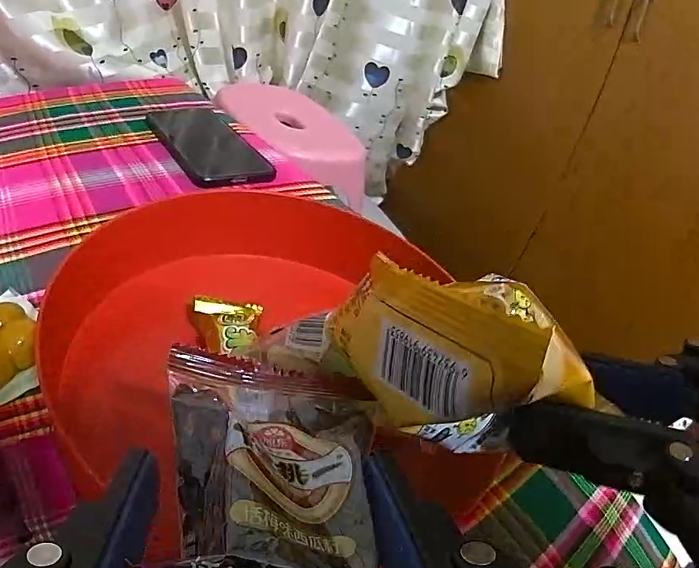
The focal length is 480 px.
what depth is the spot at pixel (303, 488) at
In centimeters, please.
~10.0 cm

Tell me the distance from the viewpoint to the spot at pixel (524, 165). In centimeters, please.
~91.3 cm

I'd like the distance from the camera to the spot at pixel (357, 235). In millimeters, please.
~297 mm

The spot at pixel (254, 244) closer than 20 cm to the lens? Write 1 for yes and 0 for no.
0

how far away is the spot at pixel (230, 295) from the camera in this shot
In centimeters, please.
~27.3 cm

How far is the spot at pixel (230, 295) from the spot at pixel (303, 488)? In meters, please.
~0.187 m

